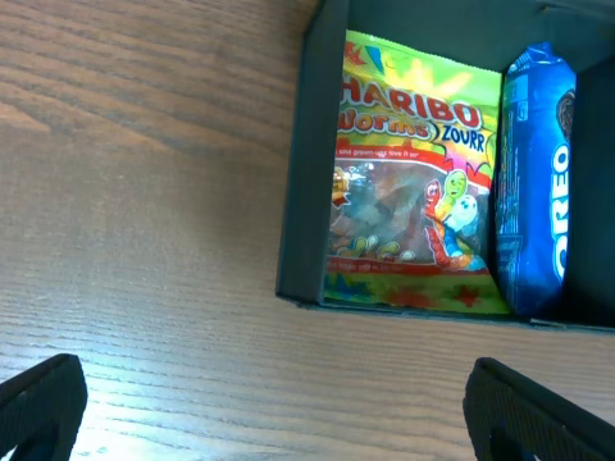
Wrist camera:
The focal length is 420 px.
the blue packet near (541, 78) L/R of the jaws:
right
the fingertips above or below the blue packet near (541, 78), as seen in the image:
below
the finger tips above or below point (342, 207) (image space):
below
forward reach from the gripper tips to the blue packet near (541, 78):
21.3 cm
